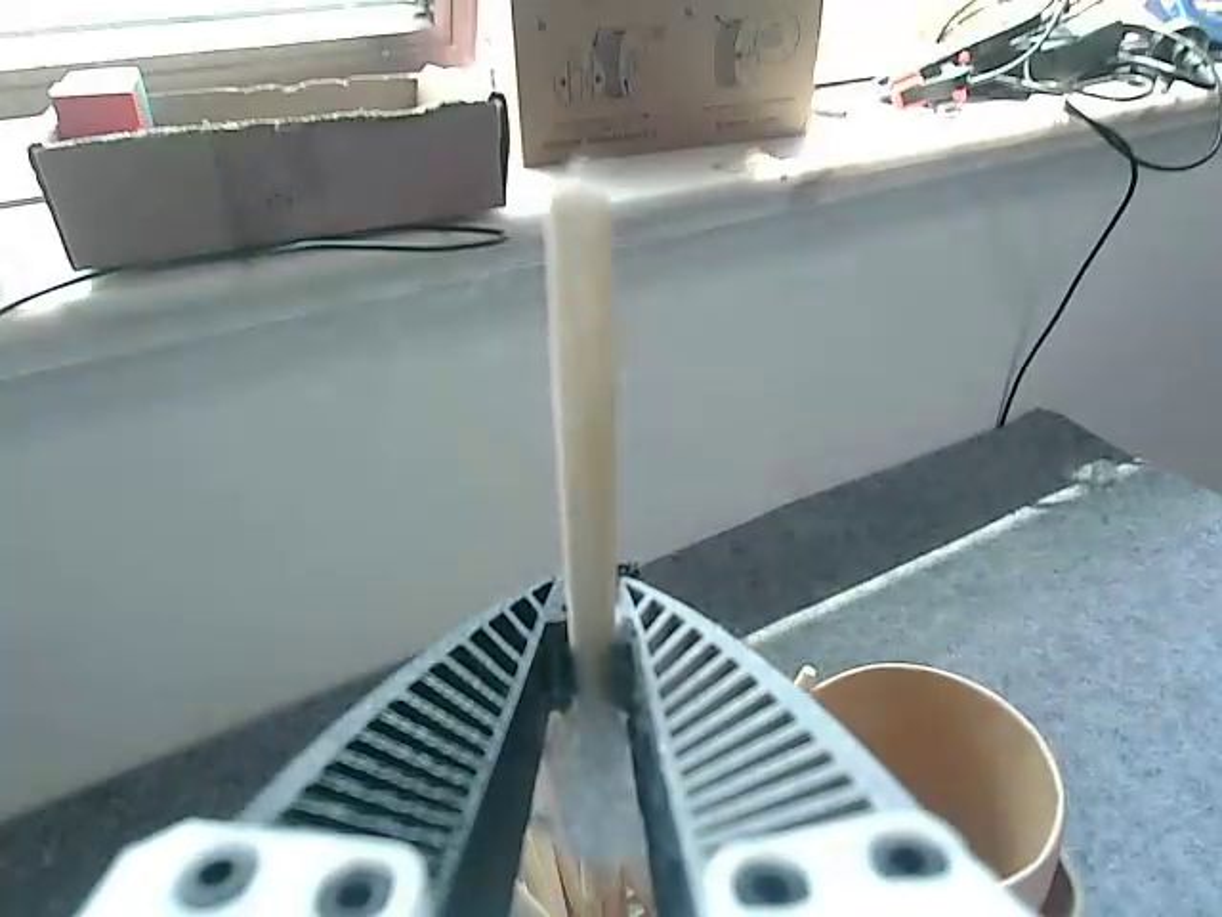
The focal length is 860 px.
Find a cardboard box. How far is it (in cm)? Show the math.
Pixel: (256, 167)
Edges: (45, 193), (503, 132)
Span in pixels = √((503 − 45)² + (193 − 132)²) = 462 px
Physical span ≈ 18.2 cm
Depth = focal length × physical span / span in pixels = 860 × 18.2 / 462 = 33.9 cm
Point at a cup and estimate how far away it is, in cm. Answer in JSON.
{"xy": [965, 753], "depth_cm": 25.2}
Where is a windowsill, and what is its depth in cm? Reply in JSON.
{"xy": [684, 191], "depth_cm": 45.5}
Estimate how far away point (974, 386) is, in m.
0.682
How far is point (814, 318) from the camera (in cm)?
56.2
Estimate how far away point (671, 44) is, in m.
0.476
